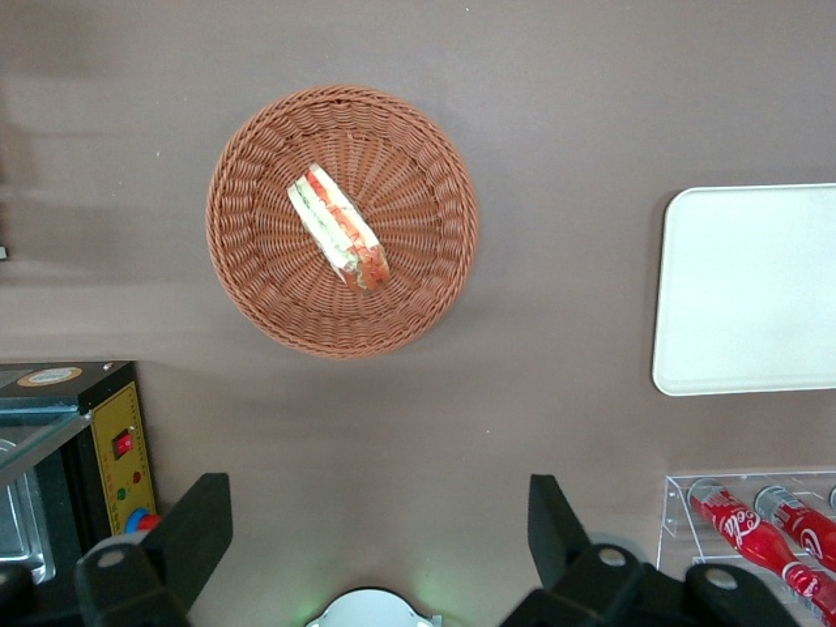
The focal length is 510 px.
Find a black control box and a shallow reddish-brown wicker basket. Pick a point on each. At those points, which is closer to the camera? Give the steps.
Black control box: at (79, 443), depth: about 52.4 cm
Shallow reddish-brown wicker basket: at (255, 281), depth: about 58.5 cm
Comparison: 52.4 < 58.5
Closer: black control box
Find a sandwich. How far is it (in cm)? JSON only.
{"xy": [340, 225], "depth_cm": 50.2}
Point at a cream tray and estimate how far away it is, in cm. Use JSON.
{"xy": [753, 286], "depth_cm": 63.7}
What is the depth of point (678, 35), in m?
0.569
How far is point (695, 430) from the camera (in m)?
0.686
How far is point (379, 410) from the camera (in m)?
0.662
